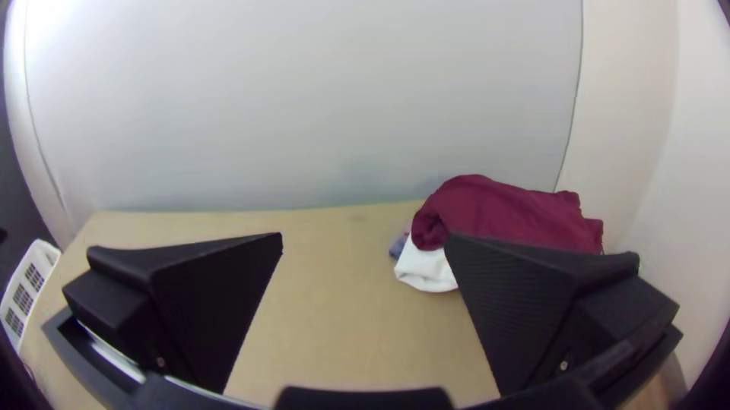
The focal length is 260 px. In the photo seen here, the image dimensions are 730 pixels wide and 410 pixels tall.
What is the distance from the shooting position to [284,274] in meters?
0.380

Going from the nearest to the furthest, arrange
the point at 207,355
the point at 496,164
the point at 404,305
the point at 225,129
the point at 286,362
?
the point at 207,355 → the point at 286,362 → the point at 404,305 → the point at 225,129 → the point at 496,164

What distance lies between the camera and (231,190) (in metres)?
0.545

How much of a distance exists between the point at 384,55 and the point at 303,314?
0.451 metres

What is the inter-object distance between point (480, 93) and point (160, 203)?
0.835 m

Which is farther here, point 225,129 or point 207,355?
point 225,129

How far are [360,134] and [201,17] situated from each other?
0.411 m

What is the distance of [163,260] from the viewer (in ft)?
0.147

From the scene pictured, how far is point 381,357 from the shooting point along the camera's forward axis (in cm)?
25.8

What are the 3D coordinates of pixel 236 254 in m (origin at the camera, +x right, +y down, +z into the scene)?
(-0.039, 0.024, 0.069)

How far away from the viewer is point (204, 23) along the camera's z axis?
37.0cm

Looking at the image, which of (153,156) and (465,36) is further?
(153,156)

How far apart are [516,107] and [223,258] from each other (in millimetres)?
622

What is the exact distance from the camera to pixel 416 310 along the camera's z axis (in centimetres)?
31.4

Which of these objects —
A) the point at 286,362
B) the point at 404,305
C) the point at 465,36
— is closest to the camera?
the point at 286,362

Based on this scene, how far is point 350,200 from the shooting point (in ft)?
1.918

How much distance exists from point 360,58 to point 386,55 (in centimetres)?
4.8

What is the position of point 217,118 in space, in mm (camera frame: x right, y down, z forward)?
(-303, -115, 466)

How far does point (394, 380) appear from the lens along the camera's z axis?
0.230 m

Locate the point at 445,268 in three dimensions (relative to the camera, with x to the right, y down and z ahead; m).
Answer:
(0.102, 0.121, 0.309)

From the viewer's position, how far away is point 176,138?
472 millimetres

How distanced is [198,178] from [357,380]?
0.531 meters

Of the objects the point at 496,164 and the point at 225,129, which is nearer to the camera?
the point at 225,129
